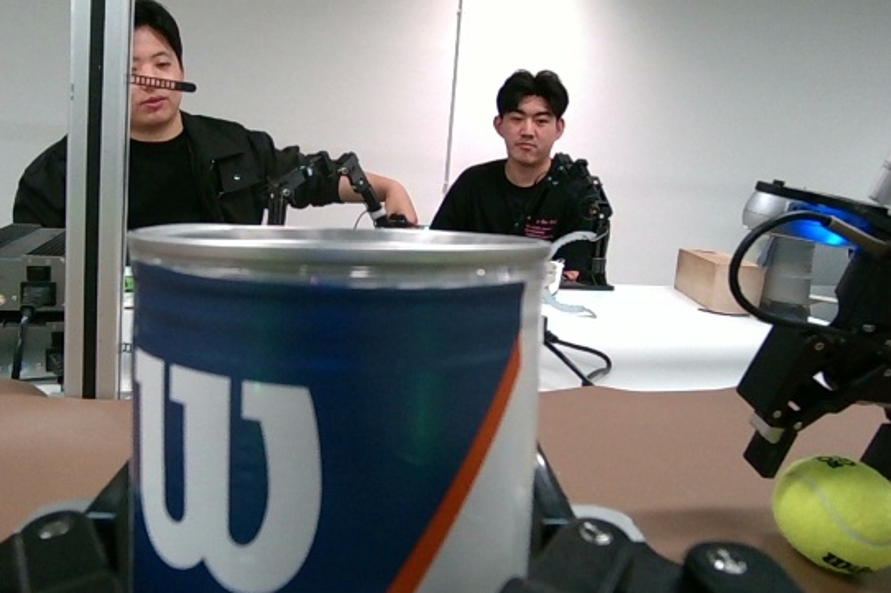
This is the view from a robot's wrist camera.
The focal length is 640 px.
Is the tennis ball located at the right of the gripper, in this picture? -> Yes.
In the approach direction, what's the distance between the fingertips and the tennis ball? I need it in millimeters. -> 194 mm.
In a straight line, how far is the can from the fingertips? I need it in millimeters. -> 86 mm.
